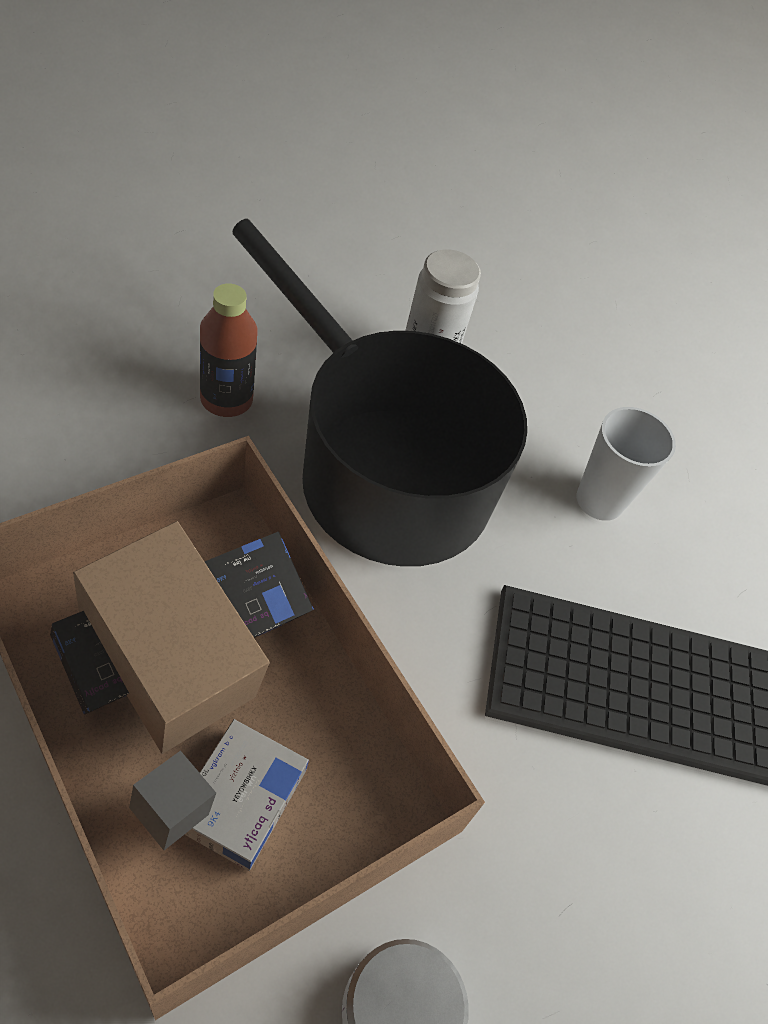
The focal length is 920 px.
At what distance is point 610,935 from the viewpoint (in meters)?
0.709

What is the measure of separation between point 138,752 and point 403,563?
29.1 cm

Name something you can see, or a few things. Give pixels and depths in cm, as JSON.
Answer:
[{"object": "cube", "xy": [171, 800], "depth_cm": 64.1}, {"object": "cup", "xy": [618, 473], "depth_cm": 87.1}]

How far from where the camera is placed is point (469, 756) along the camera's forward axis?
774 millimetres

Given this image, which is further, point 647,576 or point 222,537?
point 647,576

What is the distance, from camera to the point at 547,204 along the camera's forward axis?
124.1cm

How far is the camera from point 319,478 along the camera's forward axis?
0.836m

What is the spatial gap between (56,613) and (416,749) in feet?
1.068

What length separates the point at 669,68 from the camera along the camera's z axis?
1.511 metres

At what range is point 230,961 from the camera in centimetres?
60.6

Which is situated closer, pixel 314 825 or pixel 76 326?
pixel 314 825

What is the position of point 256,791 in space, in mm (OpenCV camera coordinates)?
(-97, 212, 698)

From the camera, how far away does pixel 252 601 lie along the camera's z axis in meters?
0.740

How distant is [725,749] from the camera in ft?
2.614

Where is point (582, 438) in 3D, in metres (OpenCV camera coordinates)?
(0.216, -0.080, 1.004)

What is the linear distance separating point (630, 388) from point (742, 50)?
904 millimetres

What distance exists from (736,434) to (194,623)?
0.684 m

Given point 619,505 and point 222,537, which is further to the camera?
point 619,505
